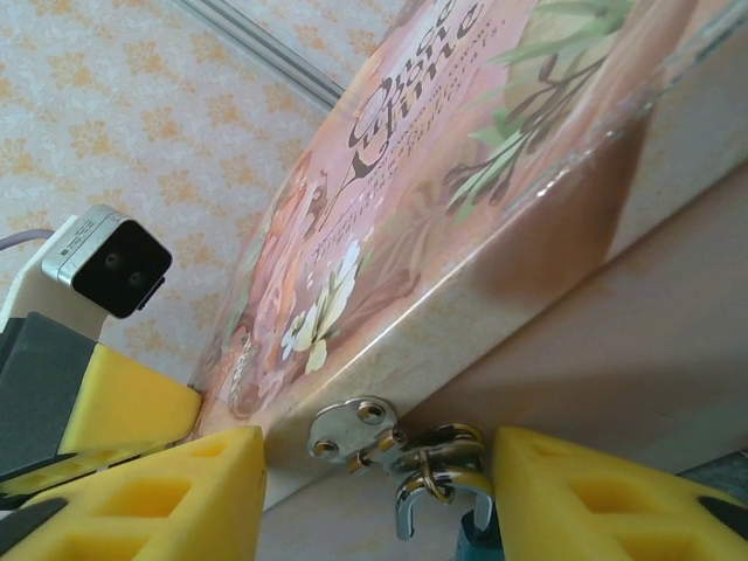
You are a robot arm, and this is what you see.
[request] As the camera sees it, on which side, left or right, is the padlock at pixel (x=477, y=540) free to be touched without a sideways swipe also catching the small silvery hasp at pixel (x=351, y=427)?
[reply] Right.
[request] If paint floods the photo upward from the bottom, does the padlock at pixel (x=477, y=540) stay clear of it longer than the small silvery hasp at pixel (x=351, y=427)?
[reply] No.
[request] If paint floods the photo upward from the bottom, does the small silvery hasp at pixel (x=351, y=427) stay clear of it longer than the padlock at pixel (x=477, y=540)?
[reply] Yes.
